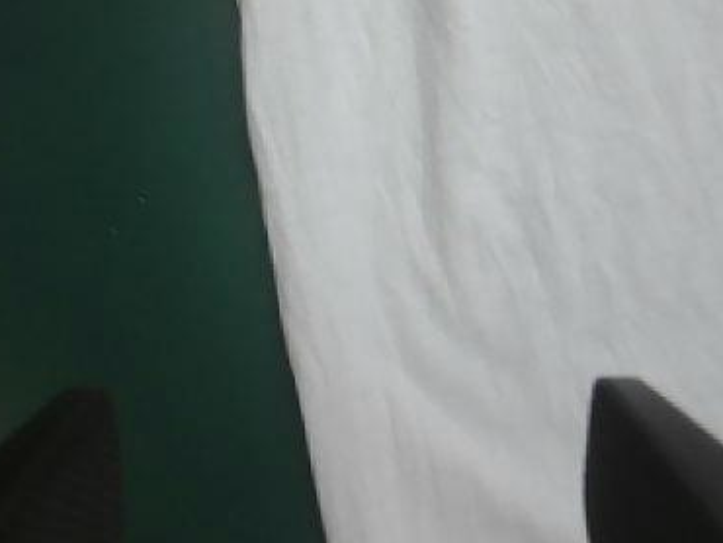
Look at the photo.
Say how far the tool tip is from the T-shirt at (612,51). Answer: Around 0.226 m.
